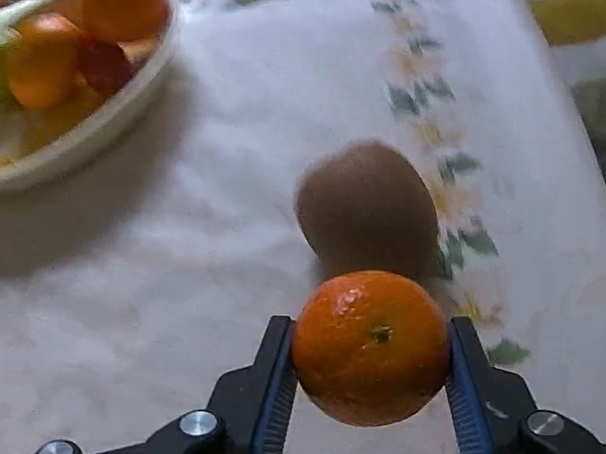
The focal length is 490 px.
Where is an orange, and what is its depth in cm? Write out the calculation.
Position in the image: (370, 346)
Edge pixels: (291, 348), (449, 348)
Span in the image = 449 - 291 = 158 px
Real span ≈ 3.5 cm
Depth = focal length × real span / span in the image = 490 × 3.5 / 158 = 10.9 cm
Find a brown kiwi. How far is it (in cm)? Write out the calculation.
Position in the image: (366, 208)
Edge pixels: (294, 207), (435, 212)
Span in the image = √((435 - 294)² + (212 - 207)²) = 141 px
Real span ≈ 5.7 cm
Depth = focal length × real span / span in the image = 490 × 5.7 / 141 = 19.8 cm
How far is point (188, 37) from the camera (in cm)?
30.7
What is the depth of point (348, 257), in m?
0.187
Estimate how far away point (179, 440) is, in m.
0.069
